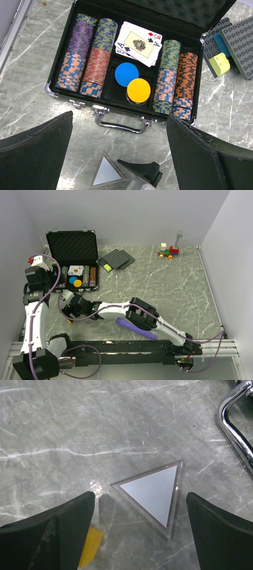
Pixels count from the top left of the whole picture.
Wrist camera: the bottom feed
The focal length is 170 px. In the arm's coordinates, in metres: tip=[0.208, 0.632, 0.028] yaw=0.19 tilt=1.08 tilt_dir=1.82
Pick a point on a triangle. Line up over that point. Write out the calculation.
Triangle: pixel (153, 496)
Going straight down, the gripper lands at: (141, 496)
Error right in the image ≈ 0.011 m
Error up in the image ≈ 0.000 m
Image right, in the arm's axes = (cos(yaw), sin(yaw)) = (cos(0.19), sin(0.19)) = (0.982, 0.189)
Image up, in the arm's axes = (-sin(yaw), cos(yaw)) = (-0.189, 0.982)
Move = error right * image right + error up * image up = 0.011 * (0.982, 0.189) + 0.000 * (-0.189, 0.982) = (0.011, 0.002) m
New position = tip + move = (0.208, 0.632) + (0.011, 0.002) = (0.219, 0.634) m
Distance to move = sqrt(0.011^2 + 0.002^2) = 0.011 m
Lined up before the move (within 0.02 m)? 0.011 < 0.02, so yes
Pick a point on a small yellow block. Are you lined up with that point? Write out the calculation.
Small yellow block: pixel (90, 546)
Going straight down, the gripper lands at: (141, 496)
Error right in the image ≈ -0.036 m
Error up in the image ≈ -0.041 m
Image right, in the arm's axes = (cos(yaw), sin(yaw)) = (cos(0.19), sin(0.19)) = (0.982, 0.189)
Image up, in the arm's axes = (-sin(yaw), cos(yaw)) = (-0.189, 0.982)
Move = error right * image right + error up * image up = -0.036 * (0.982, 0.189) + (-0.041) * (-0.189, 0.982) = (-0.028, -0.047) m
New position = tip + move = (0.208, 0.632) + (-0.028, -0.047) = (0.180, 0.585) m
Distance to move = sqrt((-0.028)^2 + (-0.047)^2) = 0.055 m
Lined up (within 0.02 m)? 0.055 >= 0.02, so no
